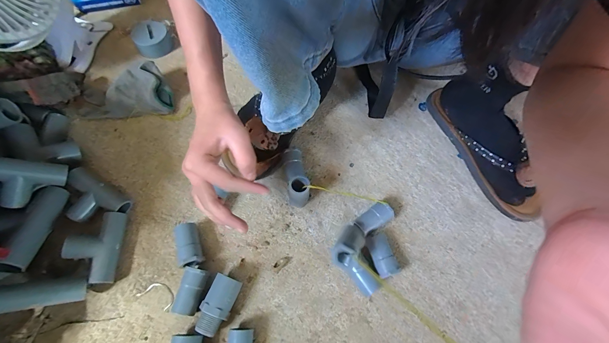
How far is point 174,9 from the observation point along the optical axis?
29.0 cm

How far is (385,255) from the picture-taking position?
0.356 metres

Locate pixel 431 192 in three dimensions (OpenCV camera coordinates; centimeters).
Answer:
(19.5, 3.2, 42.0)

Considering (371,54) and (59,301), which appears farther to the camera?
(371,54)

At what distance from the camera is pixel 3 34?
1.217 feet

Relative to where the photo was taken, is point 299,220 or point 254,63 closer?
point 254,63

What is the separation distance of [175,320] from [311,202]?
0.228 m

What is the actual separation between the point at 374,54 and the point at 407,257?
0.302m

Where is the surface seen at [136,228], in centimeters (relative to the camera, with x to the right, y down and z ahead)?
(-23.6, 8.0, 38.5)

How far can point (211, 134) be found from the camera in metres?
0.279

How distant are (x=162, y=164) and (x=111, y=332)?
0.741ft

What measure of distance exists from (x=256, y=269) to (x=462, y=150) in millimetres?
366

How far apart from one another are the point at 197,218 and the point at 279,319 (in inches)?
6.93

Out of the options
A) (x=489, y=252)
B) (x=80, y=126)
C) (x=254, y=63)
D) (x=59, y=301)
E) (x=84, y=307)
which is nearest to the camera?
(x=254, y=63)

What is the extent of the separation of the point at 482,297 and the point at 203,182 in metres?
0.374

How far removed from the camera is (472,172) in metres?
0.434

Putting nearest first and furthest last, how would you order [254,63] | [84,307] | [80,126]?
1. [254,63]
2. [84,307]
3. [80,126]

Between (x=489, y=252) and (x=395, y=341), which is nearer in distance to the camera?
(x=395, y=341)

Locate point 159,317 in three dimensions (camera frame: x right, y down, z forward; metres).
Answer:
(-0.178, 0.180, 0.338)

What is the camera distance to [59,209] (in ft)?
1.176

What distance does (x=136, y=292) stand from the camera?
349 millimetres

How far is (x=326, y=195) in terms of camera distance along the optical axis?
1.350 ft

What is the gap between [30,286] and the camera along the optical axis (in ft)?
1.011
